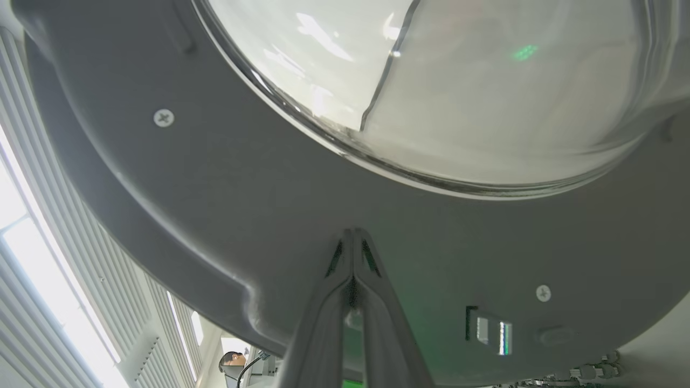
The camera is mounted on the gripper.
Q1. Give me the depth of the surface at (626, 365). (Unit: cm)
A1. 31.8 centimetres

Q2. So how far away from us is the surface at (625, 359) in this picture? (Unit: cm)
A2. 32.2 centimetres

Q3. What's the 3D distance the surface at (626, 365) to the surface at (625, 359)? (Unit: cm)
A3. 0.7 centimetres

